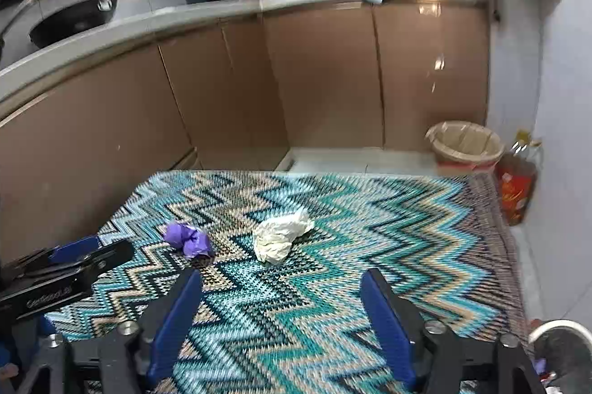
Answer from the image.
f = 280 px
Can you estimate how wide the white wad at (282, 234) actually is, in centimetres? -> 4.1 centimetres.
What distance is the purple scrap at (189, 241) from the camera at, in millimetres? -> 315 millimetres.
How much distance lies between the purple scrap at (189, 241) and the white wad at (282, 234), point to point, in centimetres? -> 11.2 centimetres.
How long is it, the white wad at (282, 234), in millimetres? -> 72 millimetres.
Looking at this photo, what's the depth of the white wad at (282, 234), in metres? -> 0.297 metres.
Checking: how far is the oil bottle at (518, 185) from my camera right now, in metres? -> 0.672 metres.
